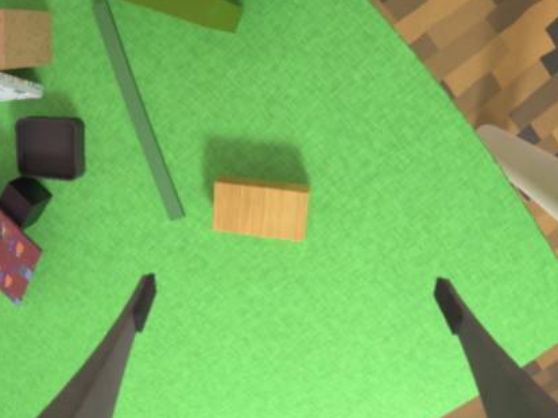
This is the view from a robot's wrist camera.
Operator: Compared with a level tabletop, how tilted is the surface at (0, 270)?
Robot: 18°
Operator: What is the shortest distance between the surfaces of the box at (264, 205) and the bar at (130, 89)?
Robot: 3.7 centimeters
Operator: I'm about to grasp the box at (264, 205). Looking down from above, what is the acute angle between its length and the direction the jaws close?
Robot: 4°
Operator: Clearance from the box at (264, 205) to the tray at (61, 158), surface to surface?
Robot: 15.7 centimeters
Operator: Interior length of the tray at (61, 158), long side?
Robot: 7.9 centimeters
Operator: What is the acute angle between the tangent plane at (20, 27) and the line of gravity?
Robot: 0°
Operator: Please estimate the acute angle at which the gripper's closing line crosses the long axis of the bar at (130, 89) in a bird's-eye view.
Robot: 70°
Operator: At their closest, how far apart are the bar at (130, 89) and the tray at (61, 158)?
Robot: 5.8 centimeters
